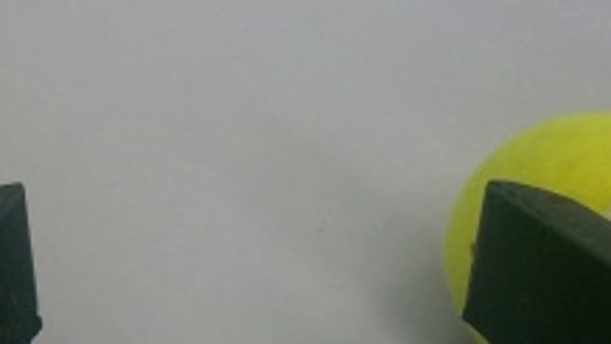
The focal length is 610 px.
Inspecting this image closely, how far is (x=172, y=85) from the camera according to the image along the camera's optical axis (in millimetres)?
241

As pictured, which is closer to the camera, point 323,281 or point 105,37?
point 323,281

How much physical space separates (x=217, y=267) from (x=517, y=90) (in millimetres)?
115

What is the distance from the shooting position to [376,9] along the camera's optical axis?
0.243 m

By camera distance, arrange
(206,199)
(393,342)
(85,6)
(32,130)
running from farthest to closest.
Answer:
(85,6) > (32,130) > (206,199) > (393,342)

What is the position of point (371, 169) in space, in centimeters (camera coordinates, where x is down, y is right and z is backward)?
(-0.1, 2.1, -21.0)

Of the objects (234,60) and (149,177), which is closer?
(149,177)

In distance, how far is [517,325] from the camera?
9.5cm

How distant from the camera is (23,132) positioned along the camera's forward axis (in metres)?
0.242

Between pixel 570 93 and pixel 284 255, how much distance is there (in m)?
0.105

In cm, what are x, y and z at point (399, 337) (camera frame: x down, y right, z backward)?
(4.9, 2.7, -18.1)

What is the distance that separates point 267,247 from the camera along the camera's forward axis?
7.91 inches

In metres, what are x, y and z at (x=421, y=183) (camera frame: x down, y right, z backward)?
(0.004, 0.037, -0.205)

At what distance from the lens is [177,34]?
0.254 meters

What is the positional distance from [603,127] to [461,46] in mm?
95

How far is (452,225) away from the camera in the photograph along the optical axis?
15.4cm

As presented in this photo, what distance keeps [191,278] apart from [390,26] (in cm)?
11.8

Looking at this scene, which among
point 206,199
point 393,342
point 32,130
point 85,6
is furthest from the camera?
point 85,6

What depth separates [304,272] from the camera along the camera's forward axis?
195 mm

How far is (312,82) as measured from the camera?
232 millimetres

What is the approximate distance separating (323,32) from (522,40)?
69 millimetres

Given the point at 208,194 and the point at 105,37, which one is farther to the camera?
the point at 105,37

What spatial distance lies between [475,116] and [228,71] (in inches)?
3.60
